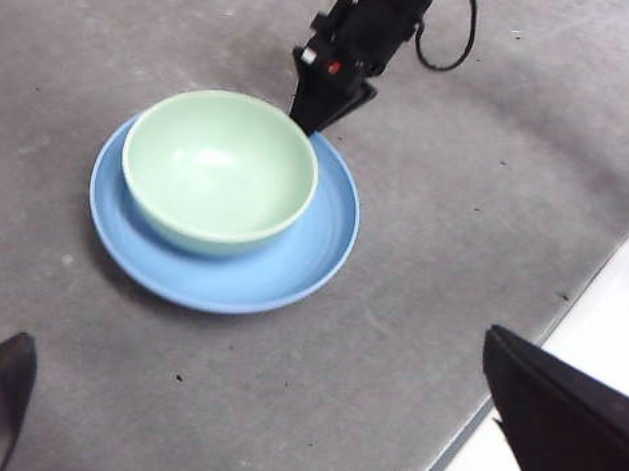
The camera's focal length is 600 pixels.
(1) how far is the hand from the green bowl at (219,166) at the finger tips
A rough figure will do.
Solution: 39 cm.
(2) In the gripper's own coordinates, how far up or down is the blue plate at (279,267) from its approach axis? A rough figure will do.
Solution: 14 cm down.
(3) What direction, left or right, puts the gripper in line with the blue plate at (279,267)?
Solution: Right.
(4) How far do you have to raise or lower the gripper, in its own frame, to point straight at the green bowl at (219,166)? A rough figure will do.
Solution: 8 cm down.
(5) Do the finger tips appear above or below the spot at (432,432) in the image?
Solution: Above.
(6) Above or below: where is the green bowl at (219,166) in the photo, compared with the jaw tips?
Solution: Above.
